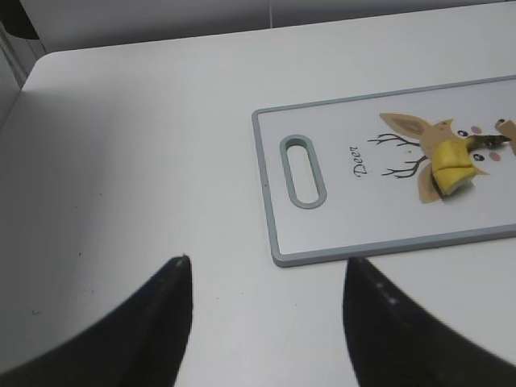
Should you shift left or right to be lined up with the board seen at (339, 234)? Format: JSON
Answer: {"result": "right"}
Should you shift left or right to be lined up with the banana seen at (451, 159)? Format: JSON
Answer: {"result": "right"}
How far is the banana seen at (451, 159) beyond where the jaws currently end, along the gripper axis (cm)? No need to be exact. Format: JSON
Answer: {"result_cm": 29}
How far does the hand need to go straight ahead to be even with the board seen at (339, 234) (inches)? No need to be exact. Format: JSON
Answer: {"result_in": 10}
